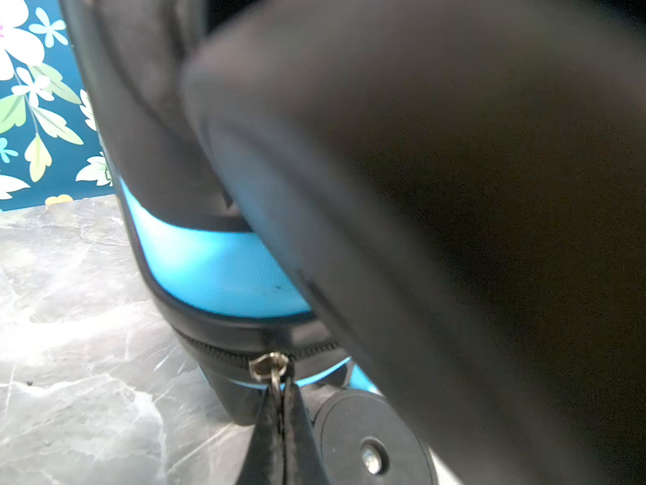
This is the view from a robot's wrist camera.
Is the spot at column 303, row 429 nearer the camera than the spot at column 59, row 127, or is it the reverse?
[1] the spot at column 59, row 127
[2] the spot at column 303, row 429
2

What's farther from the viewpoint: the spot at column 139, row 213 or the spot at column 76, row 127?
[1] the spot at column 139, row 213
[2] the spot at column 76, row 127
2

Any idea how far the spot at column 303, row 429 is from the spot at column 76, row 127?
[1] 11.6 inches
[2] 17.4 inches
2

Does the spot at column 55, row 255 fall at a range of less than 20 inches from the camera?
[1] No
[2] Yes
2

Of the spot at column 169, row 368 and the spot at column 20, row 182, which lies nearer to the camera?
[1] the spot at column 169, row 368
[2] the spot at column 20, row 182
1

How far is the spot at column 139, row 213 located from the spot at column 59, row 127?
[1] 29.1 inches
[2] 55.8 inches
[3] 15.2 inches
3

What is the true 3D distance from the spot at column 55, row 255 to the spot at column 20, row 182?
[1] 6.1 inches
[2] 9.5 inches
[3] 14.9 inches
1

